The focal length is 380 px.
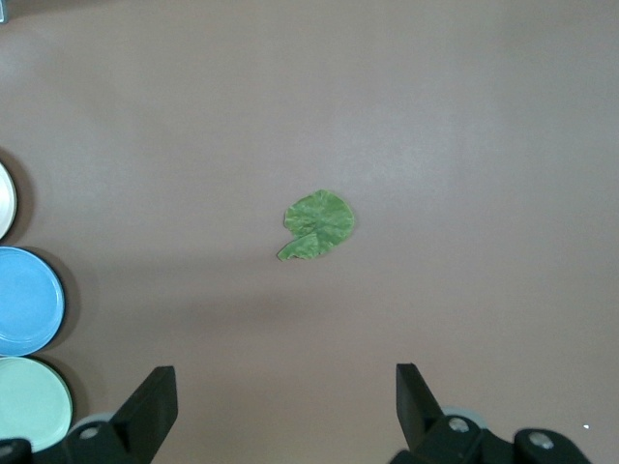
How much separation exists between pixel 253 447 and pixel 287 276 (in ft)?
1.07

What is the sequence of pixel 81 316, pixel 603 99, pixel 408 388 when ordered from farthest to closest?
pixel 81 316, pixel 603 99, pixel 408 388

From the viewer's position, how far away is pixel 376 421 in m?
0.68

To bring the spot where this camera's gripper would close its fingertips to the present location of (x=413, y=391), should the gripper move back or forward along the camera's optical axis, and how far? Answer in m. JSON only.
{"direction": "back", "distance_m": 0.039}

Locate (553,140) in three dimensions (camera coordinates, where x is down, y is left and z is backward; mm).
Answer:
(-155, -405, -620)

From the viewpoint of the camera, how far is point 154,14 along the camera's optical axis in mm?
626

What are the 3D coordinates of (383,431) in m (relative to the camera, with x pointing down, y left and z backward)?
(0.361, -0.130, -0.676)

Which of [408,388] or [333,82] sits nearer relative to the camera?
[408,388]

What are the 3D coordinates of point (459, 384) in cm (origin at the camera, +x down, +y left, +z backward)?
(26.9, -26.4, -66.4)

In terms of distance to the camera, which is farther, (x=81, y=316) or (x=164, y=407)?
(x=81, y=316)

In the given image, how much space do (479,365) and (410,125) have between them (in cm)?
43.8

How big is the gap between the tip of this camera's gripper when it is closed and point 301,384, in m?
0.55

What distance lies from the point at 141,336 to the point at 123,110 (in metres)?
0.40

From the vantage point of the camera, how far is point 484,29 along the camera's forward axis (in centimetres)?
60.9

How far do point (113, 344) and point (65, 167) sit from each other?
0.33m

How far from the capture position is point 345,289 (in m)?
0.66

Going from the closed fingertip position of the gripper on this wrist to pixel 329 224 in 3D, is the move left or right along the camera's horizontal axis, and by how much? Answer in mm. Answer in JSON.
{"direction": "right", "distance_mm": 41}

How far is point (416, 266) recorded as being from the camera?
648mm

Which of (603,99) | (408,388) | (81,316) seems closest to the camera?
(408,388)

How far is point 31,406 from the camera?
26.86 inches

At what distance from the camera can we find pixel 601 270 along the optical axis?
63.7 centimetres

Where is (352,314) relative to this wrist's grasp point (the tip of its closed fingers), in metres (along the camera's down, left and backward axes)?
(0.083, -0.083, -0.496)

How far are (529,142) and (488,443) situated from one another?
64.5 centimetres

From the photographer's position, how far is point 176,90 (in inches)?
25.03

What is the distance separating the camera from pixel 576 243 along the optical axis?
63.4 centimetres

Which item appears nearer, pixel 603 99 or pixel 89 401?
pixel 603 99

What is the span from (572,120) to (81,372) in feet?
3.19
